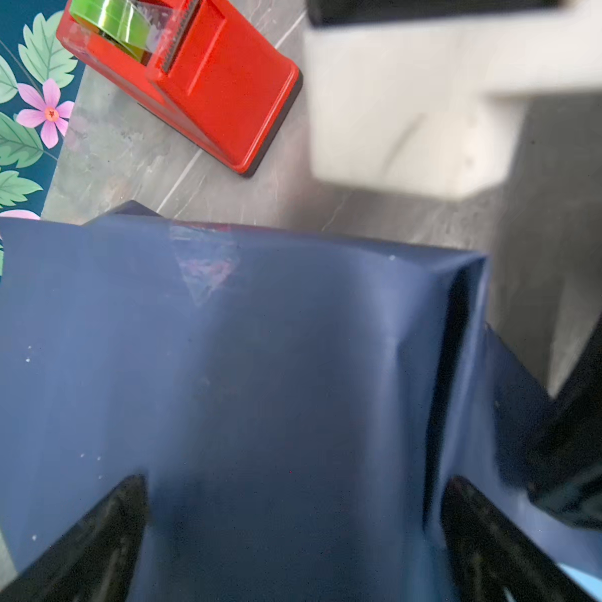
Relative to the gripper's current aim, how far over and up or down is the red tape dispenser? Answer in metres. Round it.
0.05 m to the left, then 0.11 m up.
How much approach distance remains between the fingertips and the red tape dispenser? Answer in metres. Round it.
About 0.11 m.
